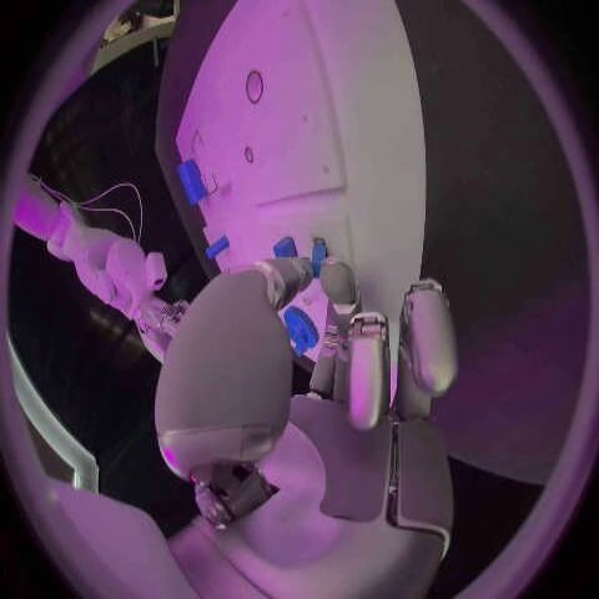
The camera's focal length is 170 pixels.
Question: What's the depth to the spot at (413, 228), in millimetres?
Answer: 85mm

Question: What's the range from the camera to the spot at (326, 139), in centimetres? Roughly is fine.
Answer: 8cm

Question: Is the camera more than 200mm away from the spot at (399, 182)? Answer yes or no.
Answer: no

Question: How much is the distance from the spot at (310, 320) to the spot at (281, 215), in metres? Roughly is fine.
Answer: 0.11m

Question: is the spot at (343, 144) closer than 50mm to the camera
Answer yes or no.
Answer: no

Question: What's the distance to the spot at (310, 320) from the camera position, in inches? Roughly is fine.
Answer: 9in

